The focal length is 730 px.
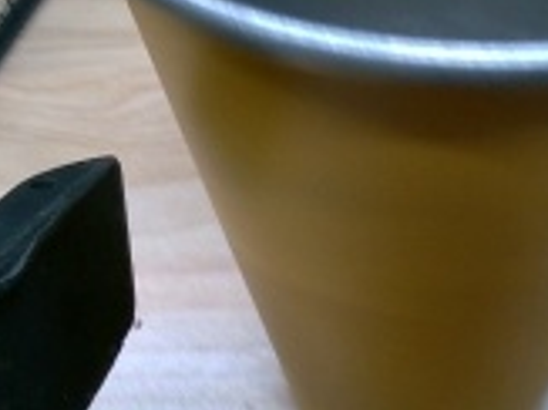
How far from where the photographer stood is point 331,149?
0.062 metres

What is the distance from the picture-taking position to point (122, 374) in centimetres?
16.4

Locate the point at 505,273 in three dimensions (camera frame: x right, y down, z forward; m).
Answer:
(0.024, 0.007, 0.075)

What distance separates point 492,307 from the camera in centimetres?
8.2

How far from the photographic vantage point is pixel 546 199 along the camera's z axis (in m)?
0.063

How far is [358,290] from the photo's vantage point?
0.083m

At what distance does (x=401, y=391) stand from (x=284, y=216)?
1.73 inches

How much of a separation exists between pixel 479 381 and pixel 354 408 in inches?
1.01

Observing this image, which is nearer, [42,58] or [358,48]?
[358,48]

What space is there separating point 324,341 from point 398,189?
0.044 meters

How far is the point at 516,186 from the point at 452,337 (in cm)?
3.3

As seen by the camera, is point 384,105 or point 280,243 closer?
point 384,105

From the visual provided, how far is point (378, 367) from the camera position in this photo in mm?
102

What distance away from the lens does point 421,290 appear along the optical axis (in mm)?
79

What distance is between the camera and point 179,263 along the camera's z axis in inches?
7.11

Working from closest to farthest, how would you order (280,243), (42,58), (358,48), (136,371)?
1. (358,48)
2. (280,243)
3. (136,371)
4. (42,58)

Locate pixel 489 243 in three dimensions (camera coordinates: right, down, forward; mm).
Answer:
(21, 4, 69)

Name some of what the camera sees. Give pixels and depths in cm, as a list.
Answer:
- orange cup (448, 223): 6.7 cm
